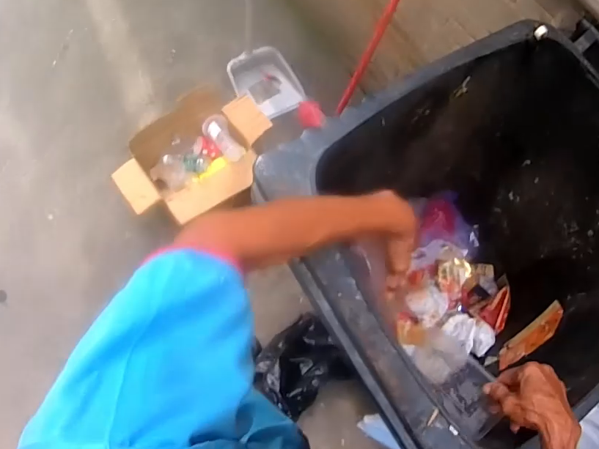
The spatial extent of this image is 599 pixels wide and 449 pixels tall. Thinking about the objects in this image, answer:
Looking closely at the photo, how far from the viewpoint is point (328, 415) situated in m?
1.34

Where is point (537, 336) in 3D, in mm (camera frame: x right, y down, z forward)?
(538, 270, 902)

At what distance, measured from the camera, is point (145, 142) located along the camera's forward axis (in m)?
1.39

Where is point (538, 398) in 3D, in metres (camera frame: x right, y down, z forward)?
(0.270, 0.207, 0.434)

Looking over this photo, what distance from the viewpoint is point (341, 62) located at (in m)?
1.64

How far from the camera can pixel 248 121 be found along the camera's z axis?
4.593ft

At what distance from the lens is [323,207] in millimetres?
468

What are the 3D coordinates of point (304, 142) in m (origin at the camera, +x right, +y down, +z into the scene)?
(0.008, -0.115, 0.625)

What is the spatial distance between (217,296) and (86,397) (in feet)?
0.42

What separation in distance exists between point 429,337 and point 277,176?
2.274 feet

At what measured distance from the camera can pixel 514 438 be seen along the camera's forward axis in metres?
0.51

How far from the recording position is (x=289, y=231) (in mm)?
444

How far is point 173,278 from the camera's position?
0.29 meters

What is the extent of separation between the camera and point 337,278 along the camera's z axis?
0.56 meters
